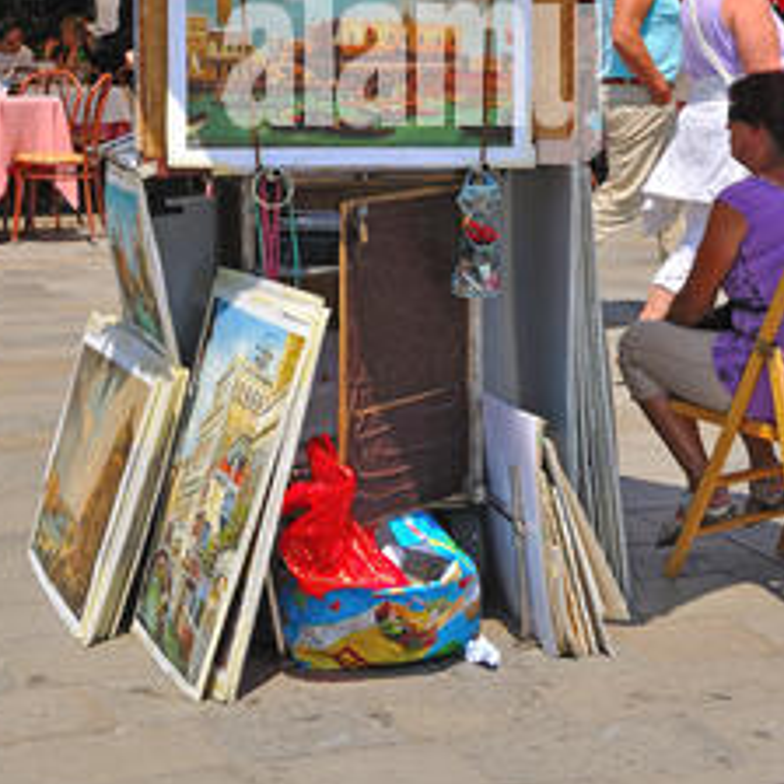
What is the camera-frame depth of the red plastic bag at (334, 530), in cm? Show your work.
Opposite edges: (311, 440), (386, 591)
True size across the line of sight: about 34.2 cm
Size in the image = sqrt((386 - 311)^2 + (591 - 440)^2) = 169 px
Focal length: about 1990 px
Distance from the camera = focal length * true size / size in the image = 1990 * 34.2 / 169 = 402.7 cm
